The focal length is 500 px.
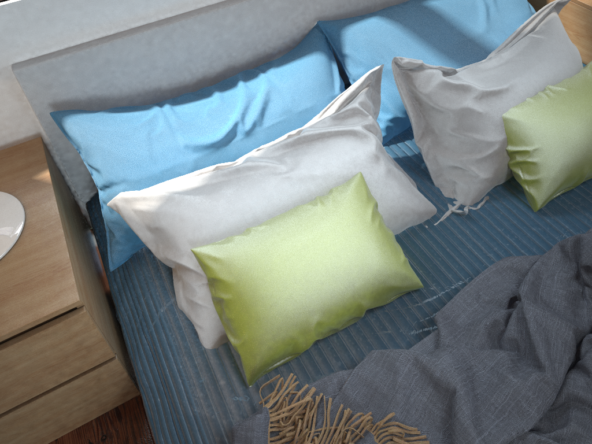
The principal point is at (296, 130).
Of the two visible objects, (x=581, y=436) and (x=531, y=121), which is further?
(x=531, y=121)

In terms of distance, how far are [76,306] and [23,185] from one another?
0.42 meters

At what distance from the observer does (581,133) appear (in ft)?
4.58

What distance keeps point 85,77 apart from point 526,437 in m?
1.33

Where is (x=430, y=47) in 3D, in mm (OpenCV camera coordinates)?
(451, -279, 1691)

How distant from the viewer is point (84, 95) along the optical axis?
4.75ft

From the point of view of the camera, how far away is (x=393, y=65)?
1.41 meters

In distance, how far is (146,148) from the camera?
1340 millimetres

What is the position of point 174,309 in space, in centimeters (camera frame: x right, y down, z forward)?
(-30, 45, 127)

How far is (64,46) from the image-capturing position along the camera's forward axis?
1.38m

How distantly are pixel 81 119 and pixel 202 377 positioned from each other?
2.36 feet

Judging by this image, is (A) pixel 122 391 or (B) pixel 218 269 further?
(A) pixel 122 391

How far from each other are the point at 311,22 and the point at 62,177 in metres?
0.94

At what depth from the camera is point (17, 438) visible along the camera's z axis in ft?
4.00

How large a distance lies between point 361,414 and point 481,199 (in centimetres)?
72

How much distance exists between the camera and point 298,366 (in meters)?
1.14

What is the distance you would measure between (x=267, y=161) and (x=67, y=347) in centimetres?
62

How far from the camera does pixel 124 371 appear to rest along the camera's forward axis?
1.28 meters

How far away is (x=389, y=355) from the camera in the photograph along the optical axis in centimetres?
104

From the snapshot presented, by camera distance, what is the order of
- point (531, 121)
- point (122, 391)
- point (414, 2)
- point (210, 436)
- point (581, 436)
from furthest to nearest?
1. point (414, 2)
2. point (531, 121)
3. point (122, 391)
4. point (210, 436)
5. point (581, 436)

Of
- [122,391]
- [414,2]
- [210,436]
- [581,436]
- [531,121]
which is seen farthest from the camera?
[414,2]

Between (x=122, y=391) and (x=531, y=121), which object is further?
(x=531, y=121)

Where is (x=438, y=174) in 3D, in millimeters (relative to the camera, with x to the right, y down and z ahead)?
(423, 130, 1497)
